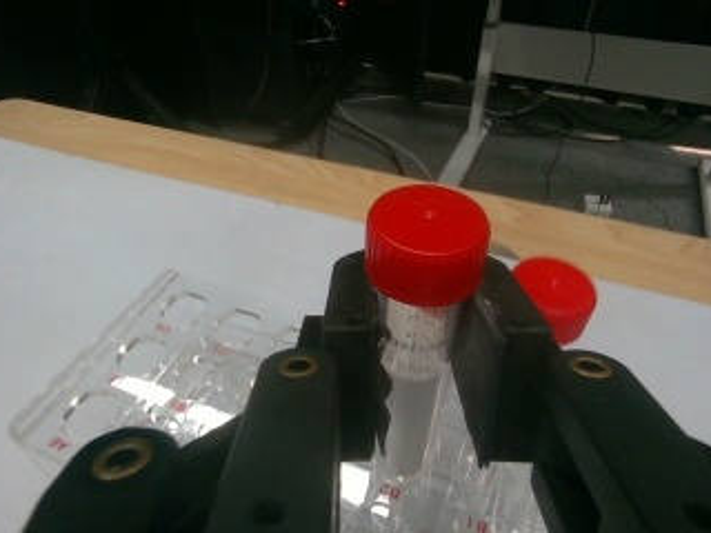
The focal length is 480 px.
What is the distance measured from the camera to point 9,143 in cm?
42.4

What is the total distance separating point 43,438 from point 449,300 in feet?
0.46

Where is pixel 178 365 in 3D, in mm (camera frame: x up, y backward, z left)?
(-34, -168, 61)

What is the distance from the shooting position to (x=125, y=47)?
53.86 inches

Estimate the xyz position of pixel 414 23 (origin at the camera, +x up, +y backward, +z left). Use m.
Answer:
(0.746, -1.468, -0.181)

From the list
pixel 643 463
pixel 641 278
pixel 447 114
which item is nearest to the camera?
pixel 643 463

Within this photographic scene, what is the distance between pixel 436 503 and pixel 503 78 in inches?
82.40

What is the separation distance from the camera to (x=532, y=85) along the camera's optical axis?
1.91 metres

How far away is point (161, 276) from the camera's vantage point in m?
0.20

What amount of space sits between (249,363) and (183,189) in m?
0.24

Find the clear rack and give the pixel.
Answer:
[154, 367]

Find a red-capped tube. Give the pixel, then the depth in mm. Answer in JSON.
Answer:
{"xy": [423, 323], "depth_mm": 75}

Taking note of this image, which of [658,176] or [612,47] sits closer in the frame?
[612,47]

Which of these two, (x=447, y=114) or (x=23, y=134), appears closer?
(x=23, y=134)

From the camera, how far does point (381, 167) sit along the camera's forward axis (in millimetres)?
1575

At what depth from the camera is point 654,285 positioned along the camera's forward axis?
316 millimetres

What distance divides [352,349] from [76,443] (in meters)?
0.12

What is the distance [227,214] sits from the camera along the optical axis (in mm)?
347

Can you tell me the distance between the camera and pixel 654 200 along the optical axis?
1413 millimetres
